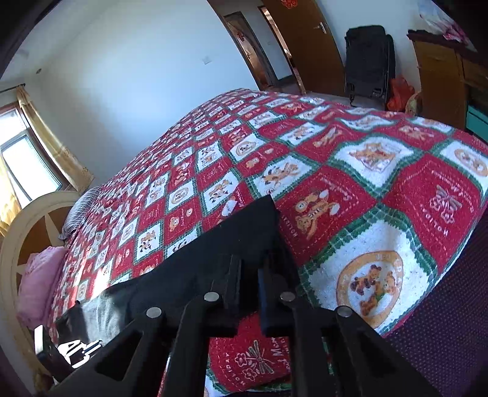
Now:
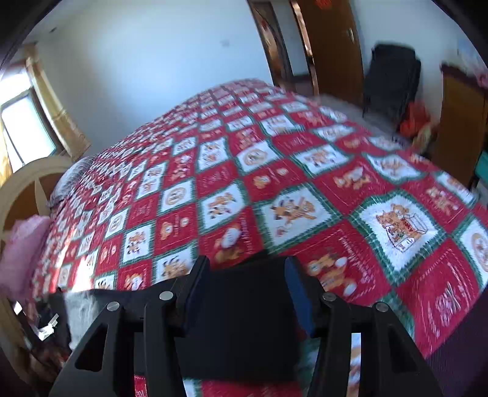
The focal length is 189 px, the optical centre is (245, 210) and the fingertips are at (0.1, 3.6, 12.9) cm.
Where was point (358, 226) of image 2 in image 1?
[334, 164]
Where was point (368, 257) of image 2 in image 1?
[346, 181]
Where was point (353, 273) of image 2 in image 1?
[335, 196]
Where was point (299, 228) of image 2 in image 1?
[286, 184]
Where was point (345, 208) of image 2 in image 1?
[323, 158]
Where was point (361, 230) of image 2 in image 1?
[337, 166]
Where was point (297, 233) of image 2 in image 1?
[284, 187]
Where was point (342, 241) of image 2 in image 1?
[323, 179]
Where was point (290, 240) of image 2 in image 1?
[279, 194]
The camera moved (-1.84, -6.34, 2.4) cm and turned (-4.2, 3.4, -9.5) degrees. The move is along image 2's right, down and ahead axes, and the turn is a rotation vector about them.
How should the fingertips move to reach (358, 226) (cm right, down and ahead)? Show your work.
Same point in image 1: (334, 164)
Lens distortion: too large to triangulate
Estimated depth ≈ 16.6 cm
Right of the camera ≈ 11.4 cm
Down from the camera ≈ 1.6 cm
From the fingertips = (right, down, depth) - fingertips = (11.4, 1.6, 16.6) - (0.1, 3.6, 12.9) = (11.3, -2.0, 3.7) cm
Between the fingers? no
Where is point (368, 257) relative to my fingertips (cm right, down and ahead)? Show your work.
Same point in image 1: (346, 181)
Lens distortion: too large to triangulate
Estimated depth ≈ 13.6 cm
Right of the camera ≈ 10.8 cm
Down from the camera ≈ 4.2 cm
From the fingertips = (right, down, depth) - fingertips = (10.8, 4.2, 13.6) - (0.1, 3.6, 12.9) = (10.7, 0.6, 0.7) cm
Between the fingers? no
